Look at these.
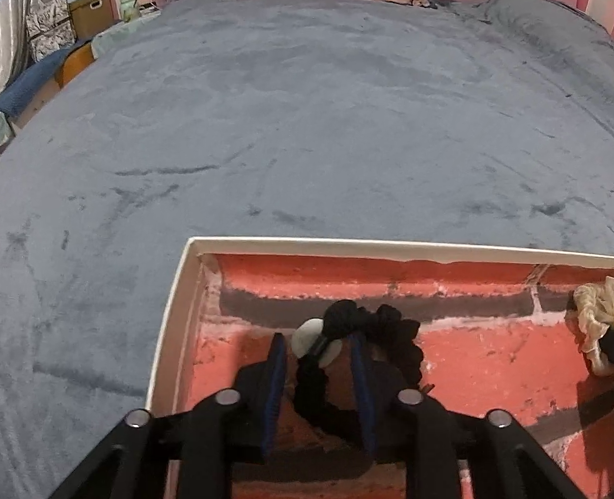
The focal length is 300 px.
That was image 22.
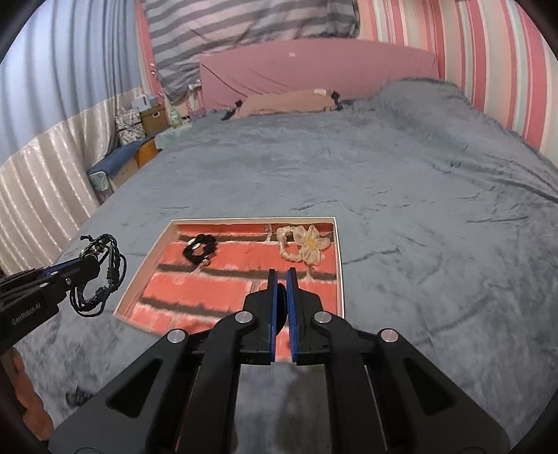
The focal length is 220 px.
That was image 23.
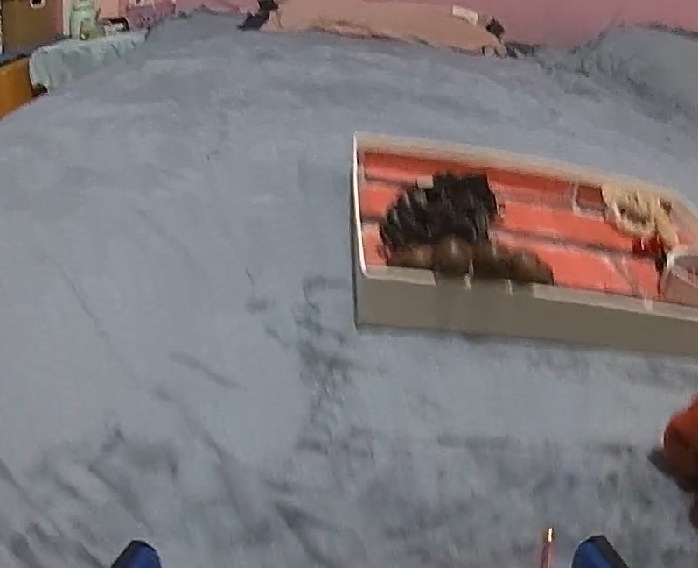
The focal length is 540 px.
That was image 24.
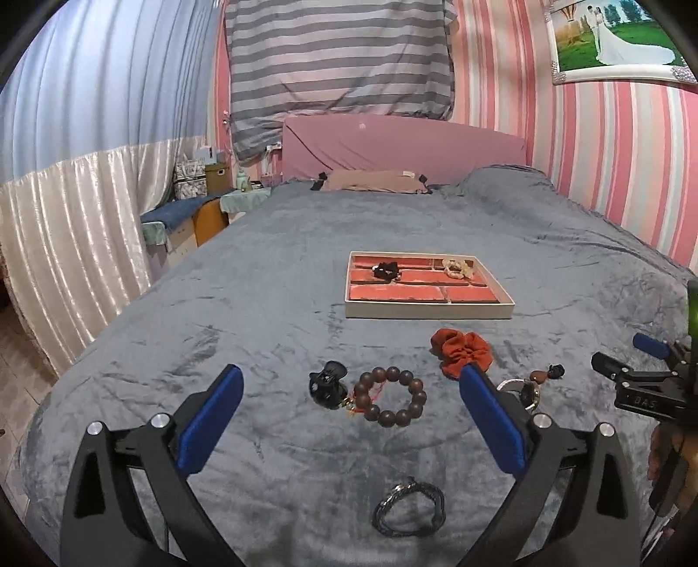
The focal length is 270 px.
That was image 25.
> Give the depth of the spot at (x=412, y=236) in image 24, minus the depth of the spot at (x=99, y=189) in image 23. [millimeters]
-898
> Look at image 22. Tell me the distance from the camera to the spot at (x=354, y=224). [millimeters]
182
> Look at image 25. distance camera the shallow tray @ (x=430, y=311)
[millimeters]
465
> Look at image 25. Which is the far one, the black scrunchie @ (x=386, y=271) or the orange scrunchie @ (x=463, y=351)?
black scrunchie
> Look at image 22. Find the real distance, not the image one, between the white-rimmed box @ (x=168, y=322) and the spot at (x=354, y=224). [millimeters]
119
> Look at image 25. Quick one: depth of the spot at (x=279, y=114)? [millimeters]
1767
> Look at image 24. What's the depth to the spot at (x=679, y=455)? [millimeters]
196
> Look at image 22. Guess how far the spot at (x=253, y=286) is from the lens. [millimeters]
158
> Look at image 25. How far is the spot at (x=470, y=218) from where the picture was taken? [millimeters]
1126
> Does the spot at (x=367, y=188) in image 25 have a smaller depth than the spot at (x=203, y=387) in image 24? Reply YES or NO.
NO
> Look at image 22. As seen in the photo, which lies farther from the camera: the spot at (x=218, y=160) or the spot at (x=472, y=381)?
spot at (x=218, y=160)
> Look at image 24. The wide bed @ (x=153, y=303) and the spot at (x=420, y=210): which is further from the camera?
spot at (x=420, y=210)
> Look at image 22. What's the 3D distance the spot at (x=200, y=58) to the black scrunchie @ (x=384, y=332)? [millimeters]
435
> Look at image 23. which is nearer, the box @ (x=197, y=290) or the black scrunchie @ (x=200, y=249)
box
